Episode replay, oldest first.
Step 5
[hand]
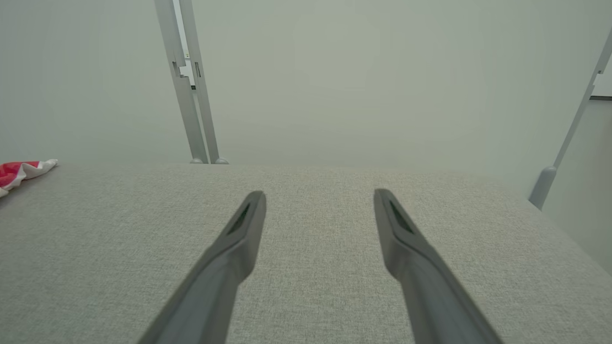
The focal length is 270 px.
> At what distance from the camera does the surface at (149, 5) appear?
24.5 inches
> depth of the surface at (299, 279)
9.9 inches
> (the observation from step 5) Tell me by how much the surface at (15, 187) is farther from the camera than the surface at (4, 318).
7.6 inches
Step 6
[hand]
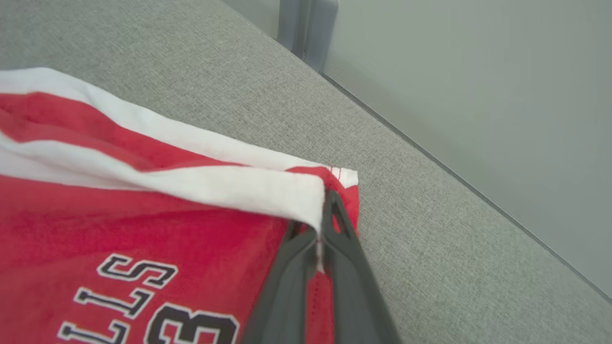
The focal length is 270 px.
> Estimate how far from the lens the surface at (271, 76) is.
7.7 inches
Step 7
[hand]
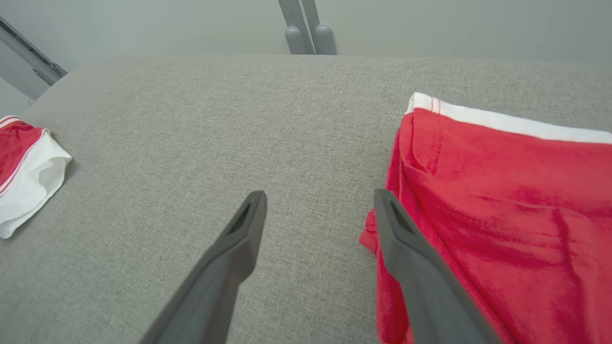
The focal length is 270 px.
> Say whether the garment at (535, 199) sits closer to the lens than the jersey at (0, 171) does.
Yes
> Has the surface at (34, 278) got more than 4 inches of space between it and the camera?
Yes
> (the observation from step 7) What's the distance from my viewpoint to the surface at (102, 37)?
33.1 inches
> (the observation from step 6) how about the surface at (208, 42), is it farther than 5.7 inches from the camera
Yes
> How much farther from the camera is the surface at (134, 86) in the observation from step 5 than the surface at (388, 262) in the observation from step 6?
21.9 inches
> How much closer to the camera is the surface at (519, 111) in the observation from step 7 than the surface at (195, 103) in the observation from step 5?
20.7 inches
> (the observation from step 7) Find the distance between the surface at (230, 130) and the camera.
10.9 inches
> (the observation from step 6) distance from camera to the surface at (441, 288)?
6.2 inches
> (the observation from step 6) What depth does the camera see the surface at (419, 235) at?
6.6 inches
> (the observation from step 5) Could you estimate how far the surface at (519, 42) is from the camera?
24.0 inches
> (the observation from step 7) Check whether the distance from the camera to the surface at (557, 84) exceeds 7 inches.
Yes
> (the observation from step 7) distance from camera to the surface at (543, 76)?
9.3 inches
